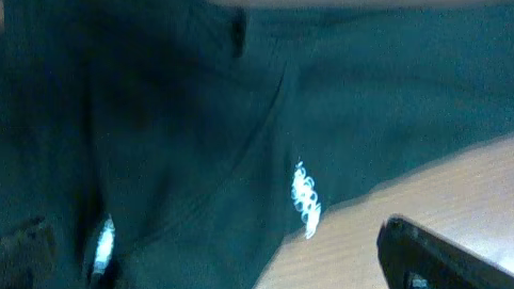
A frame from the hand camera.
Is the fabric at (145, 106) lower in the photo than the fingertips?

no

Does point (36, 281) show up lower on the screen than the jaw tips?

yes

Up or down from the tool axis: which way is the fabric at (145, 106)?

down

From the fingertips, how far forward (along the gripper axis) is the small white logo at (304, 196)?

12.4 cm

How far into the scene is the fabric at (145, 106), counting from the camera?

22.1 cm

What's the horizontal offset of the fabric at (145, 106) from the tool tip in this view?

left: 4.6 cm

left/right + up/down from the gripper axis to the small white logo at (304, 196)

right: 6.2 cm, down: 8.9 cm

